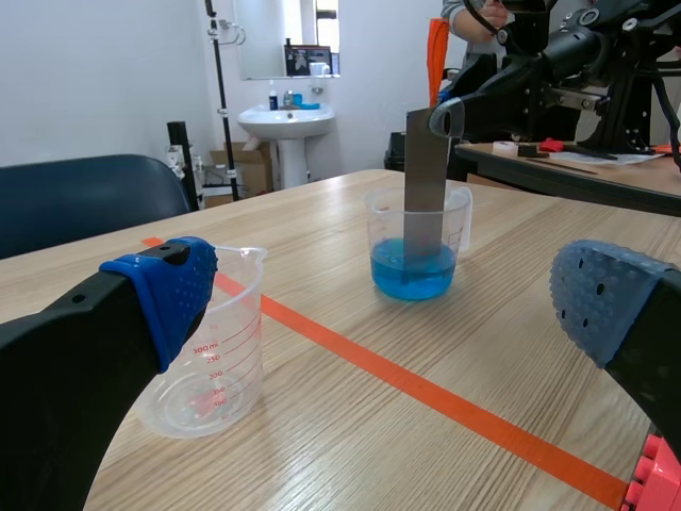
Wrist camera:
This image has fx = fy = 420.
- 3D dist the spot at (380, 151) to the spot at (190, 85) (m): 1.14
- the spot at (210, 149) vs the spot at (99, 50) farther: spot at (210, 149)
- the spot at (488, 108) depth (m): 0.32
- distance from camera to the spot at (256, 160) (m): 2.52
